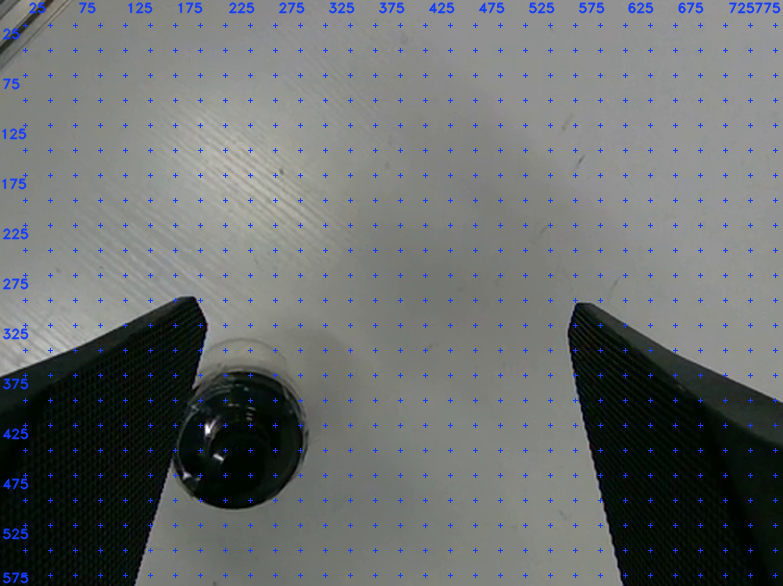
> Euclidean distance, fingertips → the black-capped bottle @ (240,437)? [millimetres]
133
